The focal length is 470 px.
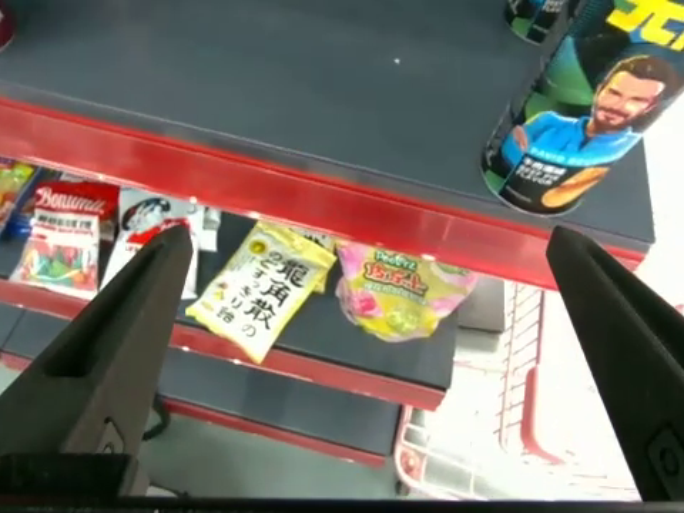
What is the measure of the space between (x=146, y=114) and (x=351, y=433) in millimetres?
897

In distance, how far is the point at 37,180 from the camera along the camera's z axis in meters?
0.73

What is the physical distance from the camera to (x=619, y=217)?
0.28 meters

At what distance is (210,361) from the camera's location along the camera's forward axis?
105.5cm

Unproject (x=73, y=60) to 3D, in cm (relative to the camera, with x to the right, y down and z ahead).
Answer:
(-17.7, -12.9, 30.2)

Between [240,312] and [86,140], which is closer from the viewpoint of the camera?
[86,140]

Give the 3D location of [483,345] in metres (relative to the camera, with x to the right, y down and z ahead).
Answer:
(0.346, 0.219, 1.155)

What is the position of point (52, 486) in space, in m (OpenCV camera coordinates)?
(-0.038, 0.030, 0.060)

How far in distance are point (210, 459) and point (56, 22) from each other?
0.98 meters

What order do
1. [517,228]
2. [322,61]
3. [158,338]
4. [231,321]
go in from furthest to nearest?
[231,321]
[322,61]
[517,228]
[158,338]

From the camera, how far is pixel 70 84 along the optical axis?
291 mm

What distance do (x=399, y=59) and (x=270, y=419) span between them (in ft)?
2.87

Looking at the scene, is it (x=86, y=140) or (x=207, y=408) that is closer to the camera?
(x=86, y=140)

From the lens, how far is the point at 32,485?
0.198ft

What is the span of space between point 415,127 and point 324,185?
7.4cm

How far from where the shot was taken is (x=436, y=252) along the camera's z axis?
0.970 ft

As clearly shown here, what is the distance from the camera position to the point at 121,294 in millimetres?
95

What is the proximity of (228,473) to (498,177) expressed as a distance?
1.02 m

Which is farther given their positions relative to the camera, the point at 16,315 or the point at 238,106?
the point at 16,315

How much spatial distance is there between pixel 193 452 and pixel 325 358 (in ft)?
1.94

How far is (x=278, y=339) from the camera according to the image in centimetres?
67.5

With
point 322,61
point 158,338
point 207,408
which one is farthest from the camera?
point 207,408

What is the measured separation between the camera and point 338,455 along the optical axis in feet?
3.42
